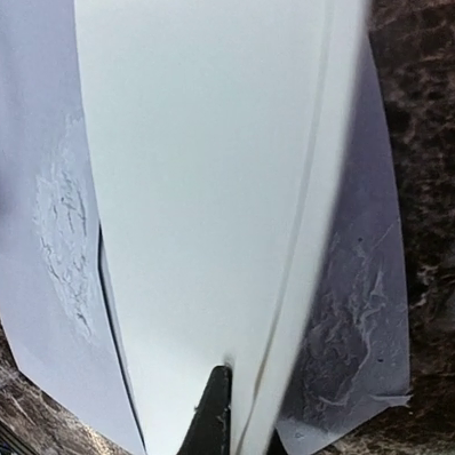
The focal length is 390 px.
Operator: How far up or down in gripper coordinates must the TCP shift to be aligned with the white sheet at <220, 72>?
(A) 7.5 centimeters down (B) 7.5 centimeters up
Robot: B
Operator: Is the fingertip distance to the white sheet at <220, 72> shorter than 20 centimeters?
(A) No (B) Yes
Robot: B
